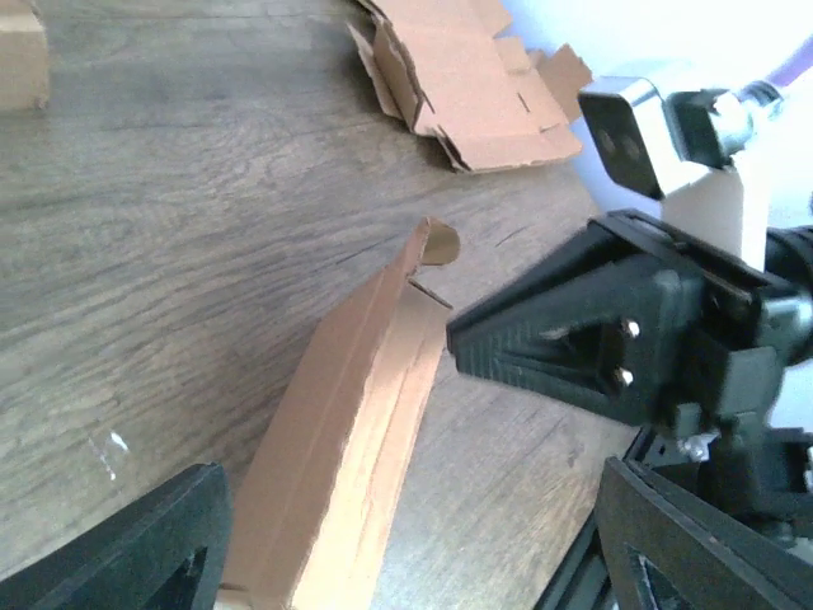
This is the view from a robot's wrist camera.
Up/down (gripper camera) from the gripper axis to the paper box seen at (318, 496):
Down
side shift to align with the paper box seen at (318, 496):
Left: 37 mm
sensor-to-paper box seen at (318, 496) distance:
191 mm
